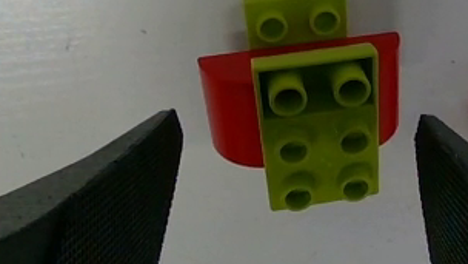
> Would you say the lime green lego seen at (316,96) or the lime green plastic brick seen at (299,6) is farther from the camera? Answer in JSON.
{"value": "lime green plastic brick"}
